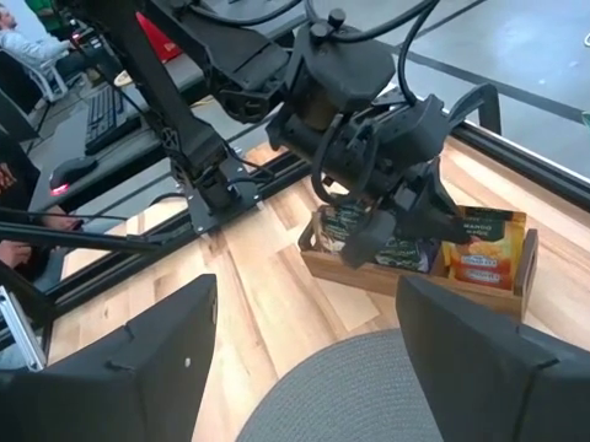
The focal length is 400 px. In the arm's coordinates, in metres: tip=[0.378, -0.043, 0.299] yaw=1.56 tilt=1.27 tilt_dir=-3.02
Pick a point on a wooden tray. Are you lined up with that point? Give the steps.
Wooden tray: at (376, 278)
Spot straight below the gripper: below the image
Error right in the image: about -0.003 m
Error up in the image: about 0.232 m
Image right, in the arm's axes = (cos(yaw), sin(yaw)) = (cos(1.56), sin(1.56)) = (0.011, 1.000)
Image up, in the arm's axes = (-sin(yaw), cos(yaw)) = (-1.000, 0.011)
Move = error right * image right + error up * image up = -0.003 * (0.011, 1.000) + 0.232 * (-1.000, 0.011) = (-0.232, 0.000) m
Goal = tip + move = (0.378, -0.043) + (-0.232, 0.000) = (0.146, -0.043) m
Distance to move = sqrt((-0.232)^2 + 0.000^2) = 0.232 m
Lined up (within 0.02 m)? 0.232 >= 0.02, so no
